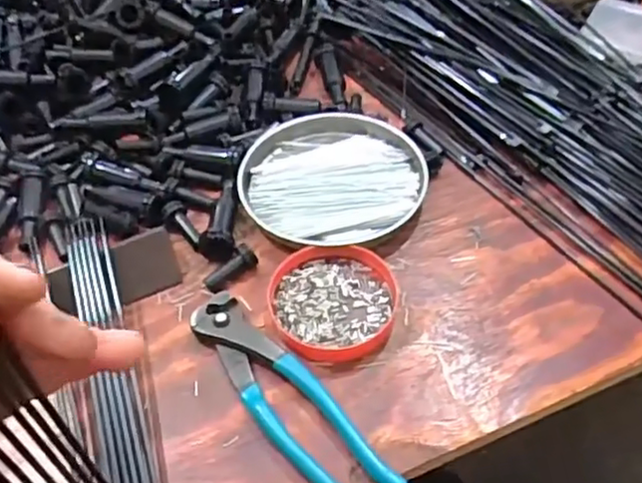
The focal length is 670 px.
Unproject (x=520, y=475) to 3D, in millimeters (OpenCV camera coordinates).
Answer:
(317, 371, 1058)

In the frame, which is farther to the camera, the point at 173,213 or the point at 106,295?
the point at 173,213

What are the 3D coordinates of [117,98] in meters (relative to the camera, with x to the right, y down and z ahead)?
(-0.168, -0.118, 0.549)

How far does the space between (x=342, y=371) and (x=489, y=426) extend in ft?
0.292

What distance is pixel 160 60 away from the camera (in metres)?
0.550

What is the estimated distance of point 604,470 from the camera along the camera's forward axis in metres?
1.081

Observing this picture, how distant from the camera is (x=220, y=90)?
1.830ft

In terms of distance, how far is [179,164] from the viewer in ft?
1.641

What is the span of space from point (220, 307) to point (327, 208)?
11.1 centimetres

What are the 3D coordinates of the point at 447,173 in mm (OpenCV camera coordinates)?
(95, -51, 503)

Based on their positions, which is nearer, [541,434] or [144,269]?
[144,269]

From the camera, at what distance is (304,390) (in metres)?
0.382

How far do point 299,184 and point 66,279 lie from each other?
177 mm

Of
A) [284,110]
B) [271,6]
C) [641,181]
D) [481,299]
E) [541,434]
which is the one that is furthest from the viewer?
[541,434]

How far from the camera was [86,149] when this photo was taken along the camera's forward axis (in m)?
0.516

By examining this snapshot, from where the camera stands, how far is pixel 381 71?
575 mm

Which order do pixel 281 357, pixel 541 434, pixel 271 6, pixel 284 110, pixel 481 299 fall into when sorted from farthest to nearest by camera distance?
pixel 541 434
pixel 271 6
pixel 284 110
pixel 481 299
pixel 281 357

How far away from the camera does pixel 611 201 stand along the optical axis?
0.476 m

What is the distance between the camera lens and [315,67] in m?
0.596

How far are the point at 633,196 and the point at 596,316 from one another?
111 mm

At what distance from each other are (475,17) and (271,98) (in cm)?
19.6

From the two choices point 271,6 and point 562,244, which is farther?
point 271,6

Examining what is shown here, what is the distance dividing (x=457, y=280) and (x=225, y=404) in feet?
0.558
